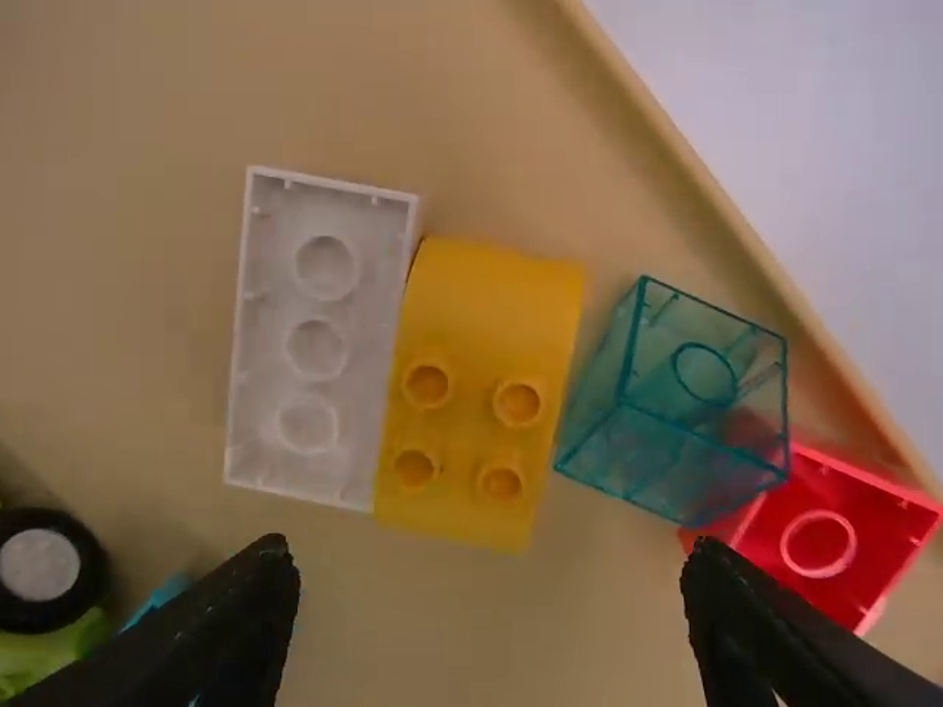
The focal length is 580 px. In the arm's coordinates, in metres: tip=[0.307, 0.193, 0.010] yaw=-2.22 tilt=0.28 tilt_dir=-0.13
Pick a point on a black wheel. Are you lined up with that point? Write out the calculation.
Black wheel: at (43, 572)
Where the gripper would land: (497, 525)
Gap right in the picture: about -0.101 m
Gap up in the picture: about -0.018 m
Picture right, in the arm's axes = (cos(yaw), sin(yaw)) = (cos(-2.22), sin(-2.22)) = (-0.605, -0.797)
Picture up, in the arm's axes = (-sin(yaw), cos(yaw)) = (0.797, -0.605)
Move = gap right * picture right + gap up * picture up = -0.101 * (-0.605, -0.797) + (-0.018) * (0.797, -0.605) = (0.047, 0.091) m
New position = tip + move = (0.307, 0.193) + (0.047, 0.091) = (0.354, 0.284) m
Length of the move = sqrt(0.047^2 + 0.091^2) = 0.102 m
Lined up (within 0.02 m)? 0.102 >= 0.02, so no
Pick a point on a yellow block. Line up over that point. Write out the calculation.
Yellow block: at (476, 396)
Where the gripper would land: (497, 525)
Gap right in the picture: about -0.004 m
Gap up in the picture: about 0.026 m
Picture right, in the arm's axes = (cos(yaw), sin(yaw)) = (cos(-2.22), sin(-2.22)) = (-0.605, -0.797)
Picture up, in the arm's axes = (-sin(yaw), cos(yaw)) = (0.797, -0.605)
Move = gap right * picture right + gap up * picture up = -0.004 * (-0.605, -0.797) + 0.026 * (0.797, -0.605) = (0.023, -0.013) m
New position = tip + move = (0.307, 0.193) + (0.023, -0.013) = (0.330, 0.180) m
Length of the move = sqrt(0.023^2 + (-0.013)^2) = 0.026 m
Already lined up (within 0.02 m)? 0.026 >= 0.02, so no
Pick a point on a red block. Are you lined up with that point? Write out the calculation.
Red block: at (828, 538)
Where the gripper would land: (497, 525)
Gap right in the picture: about 0.061 m
Gap up in the picture: about -0.001 m
Picture right, in the arm's axes = (cos(yaw), sin(yaw)) = (cos(-2.22), sin(-2.22)) = (-0.605, -0.797)
Picture up, in the arm's axes = (-sin(yaw), cos(yaw)) = (0.797, -0.605)
Move = gap right * picture right + gap up * picture up = 0.061 * (-0.605, -0.797) + (-0.001) * (0.797, -0.605) = (-0.038, -0.048) m
New position = tip + move = (0.307, 0.193) + (-0.038, -0.048) = (0.269, 0.145) m
Length of the move = sqrt((-0.038)^2 + (-0.048)^2) = 0.061 m
Lined up (within 0.02 m)? 0.061 >= 0.02, so no
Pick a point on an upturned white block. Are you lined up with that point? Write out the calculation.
Upturned white block: at (318, 339)
Where the gripper would land: (497, 525)
Gap right in the picture: about -0.035 m
Gap up in the picture: about 0.035 m
Picture right, in the arm's axes = (cos(yaw), sin(yaw)) = (cos(-2.22), sin(-2.22)) = (-0.605, -0.797)
Picture up, in the arm's axes = (-sin(yaw), cos(yaw)) = (0.797, -0.605)
Move = gap right * picture right + gap up * picture up = -0.035 * (-0.605, -0.797) + 0.035 * (0.797, -0.605) = (0.049, 0.007) m
New position = tip + move = (0.307, 0.193) + (0.049, 0.007) = (0.356, 0.200) m
Length of the move = sqrt(0.049^2 + 0.007^2) = 0.049 m
Lined up (within 0.02 m)? 0.049 >= 0.02, so no
